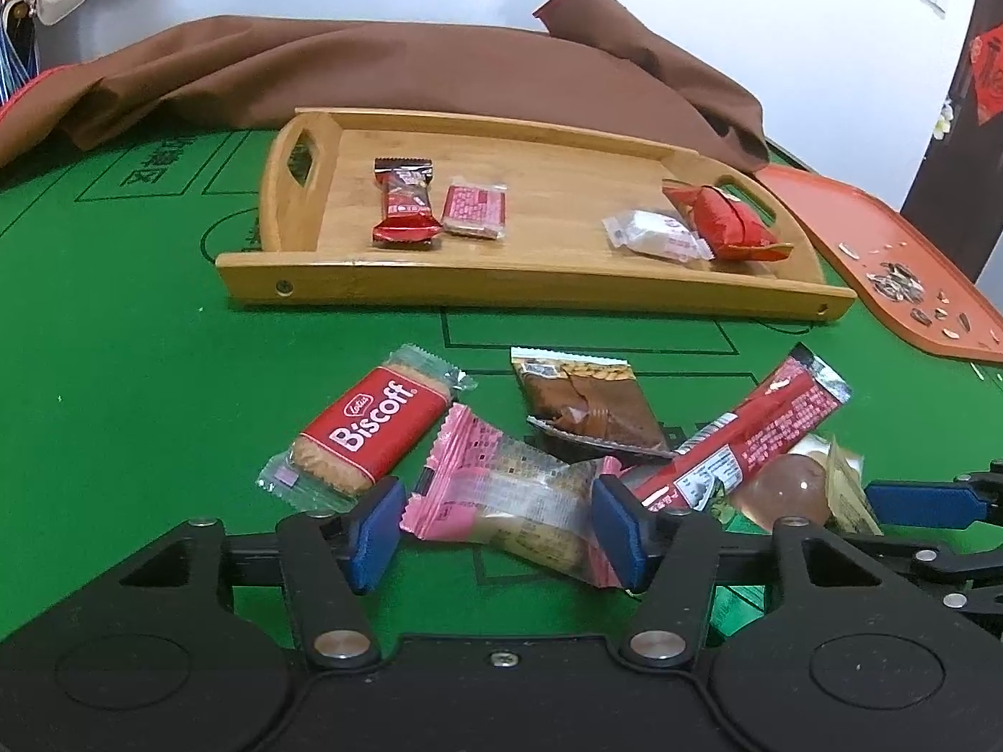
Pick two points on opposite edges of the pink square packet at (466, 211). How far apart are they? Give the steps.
Physical size ≈ 3.7 cm
Opposite edges: (442, 210), (506, 213)
Size in the image = √((506 − 442)² + (213 − 210)²) = 64 px
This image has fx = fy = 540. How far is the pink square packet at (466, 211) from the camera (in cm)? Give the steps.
Depth = focal length × physical size ÷ size in the image = 540 × 3.7 ÷ 64 = 31.2 cm
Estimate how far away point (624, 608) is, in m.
0.15
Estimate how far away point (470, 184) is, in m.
0.34
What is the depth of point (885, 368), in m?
0.30
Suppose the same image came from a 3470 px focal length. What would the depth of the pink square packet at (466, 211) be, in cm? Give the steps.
Depth = focal length × physical size ÷ size in the image = 3470 × 3.7 ÷ 64 = 200.6 cm
